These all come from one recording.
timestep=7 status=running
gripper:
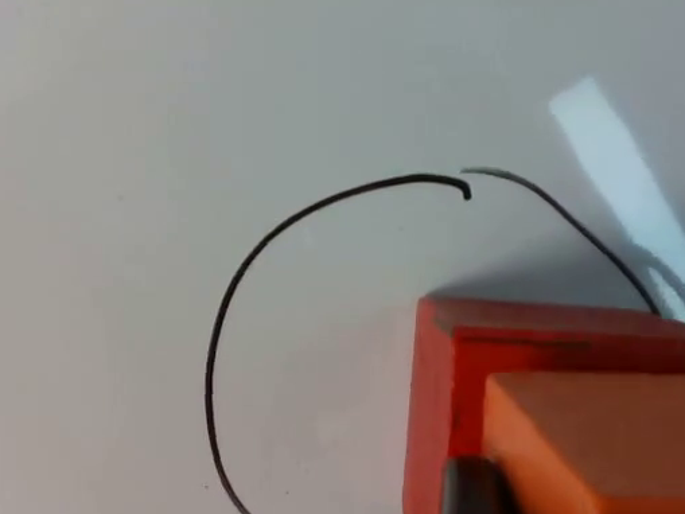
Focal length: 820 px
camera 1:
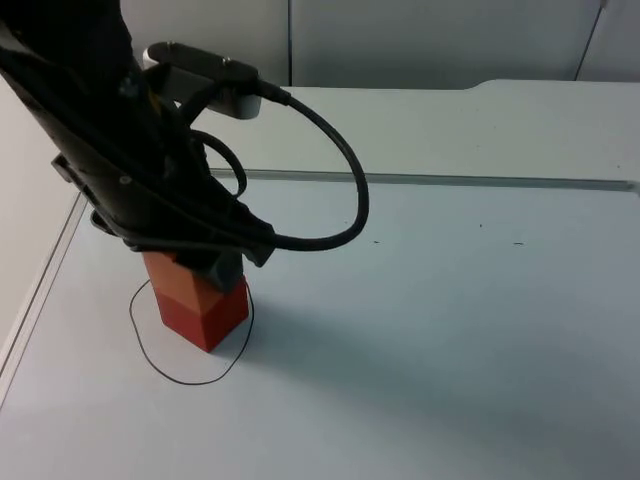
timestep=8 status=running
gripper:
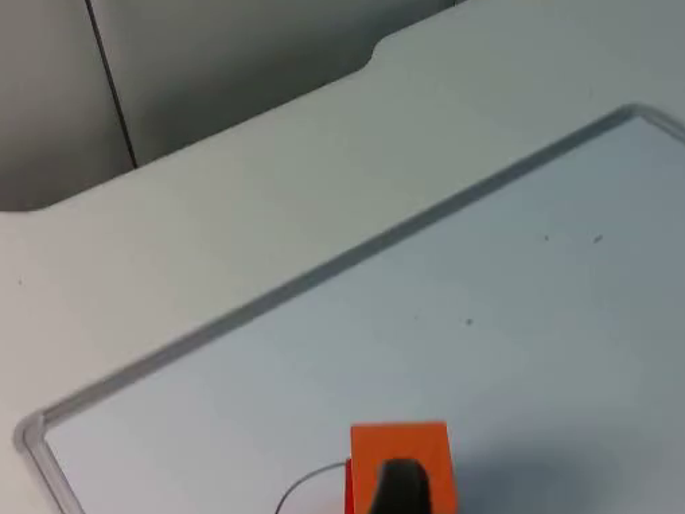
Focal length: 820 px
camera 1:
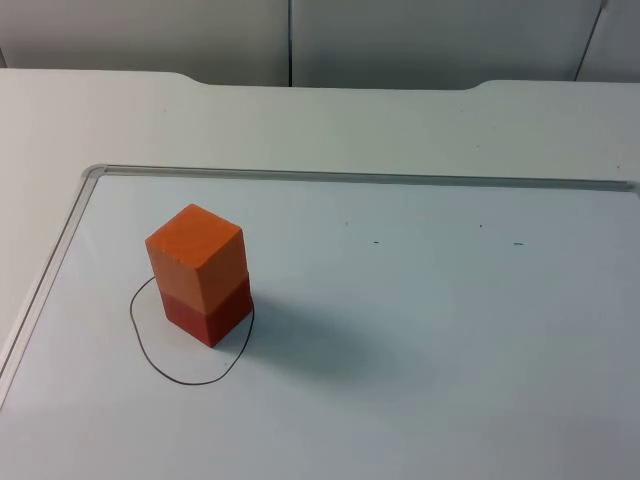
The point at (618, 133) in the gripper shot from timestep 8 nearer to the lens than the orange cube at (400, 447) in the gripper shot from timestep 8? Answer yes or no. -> no
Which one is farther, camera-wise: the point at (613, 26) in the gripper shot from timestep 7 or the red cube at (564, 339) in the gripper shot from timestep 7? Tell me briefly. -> My answer is the point at (613, 26) in the gripper shot from timestep 7.
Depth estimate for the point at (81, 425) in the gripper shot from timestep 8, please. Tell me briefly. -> That's 0.545 meters.
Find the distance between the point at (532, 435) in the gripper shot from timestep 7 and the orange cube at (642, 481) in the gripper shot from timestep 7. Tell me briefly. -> That's roughly 0.018 meters.
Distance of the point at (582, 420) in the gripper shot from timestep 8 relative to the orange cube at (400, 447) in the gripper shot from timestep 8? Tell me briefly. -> I'd say 0.176 meters.
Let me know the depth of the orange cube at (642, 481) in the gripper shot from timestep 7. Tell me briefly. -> Close to 0.084 meters.
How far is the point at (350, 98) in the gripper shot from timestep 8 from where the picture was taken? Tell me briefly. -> That's 0.787 meters.
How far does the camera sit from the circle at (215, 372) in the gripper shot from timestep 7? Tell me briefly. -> That's 0.191 meters.
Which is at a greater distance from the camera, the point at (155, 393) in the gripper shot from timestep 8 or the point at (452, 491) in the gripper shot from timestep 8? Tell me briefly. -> The point at (155, 393) in the gripper shot from timestep 8, by depth.
